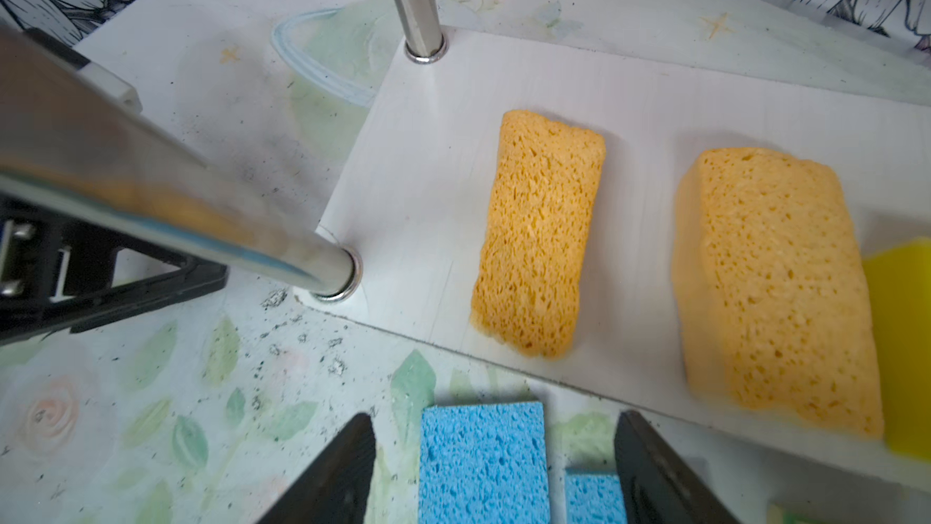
If the end effector should aim straight at the blue sponge at x=482, y=443, what in-plane move is needed? Measure in cm. Round it. Answer: left 1 centimeter, down 11 centimeters
How far ahead of the fingertips, along the approach axis, is the blue sponge at x=482, y=443? Measure in cm. Round it. Answer: ~7 centimeters
